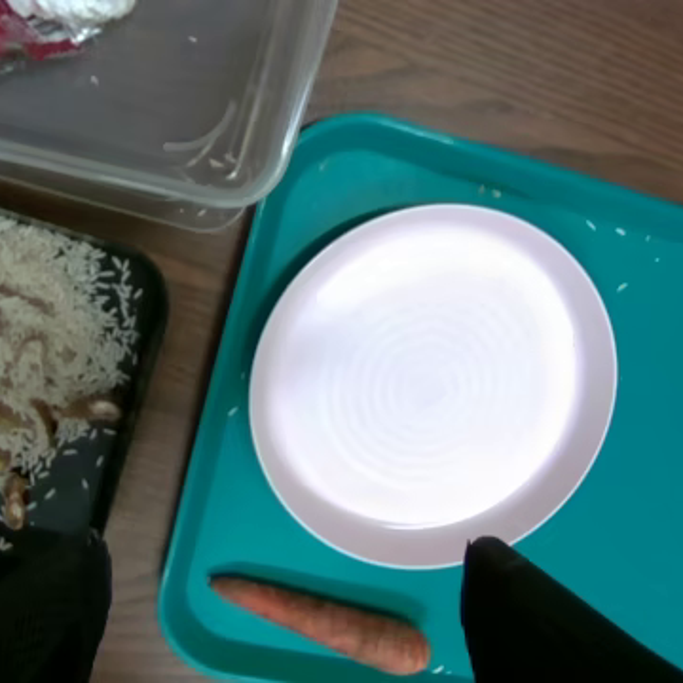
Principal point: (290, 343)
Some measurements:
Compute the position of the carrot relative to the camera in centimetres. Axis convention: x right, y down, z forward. (4.3, 15.6, 32.7)
